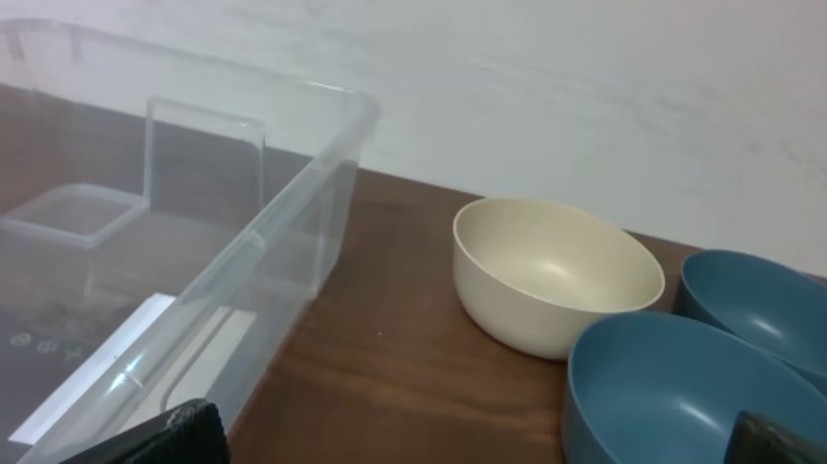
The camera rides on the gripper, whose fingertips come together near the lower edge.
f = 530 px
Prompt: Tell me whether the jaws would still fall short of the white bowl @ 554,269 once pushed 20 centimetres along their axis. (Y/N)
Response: Y

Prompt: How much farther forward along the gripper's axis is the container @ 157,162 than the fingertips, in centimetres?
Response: 33.6 centimetres forward.

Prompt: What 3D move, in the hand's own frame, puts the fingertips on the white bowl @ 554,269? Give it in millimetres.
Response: Move 77 millimetres to the right, 140 millimetres down and 368 millimetres forward.

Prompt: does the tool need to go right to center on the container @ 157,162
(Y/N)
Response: N

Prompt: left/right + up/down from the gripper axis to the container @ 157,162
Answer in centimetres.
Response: The alignment correction needed for the container @ 157,162 in the tool frame is 24.9 centimetres to the left and 3.2 centimetres down.

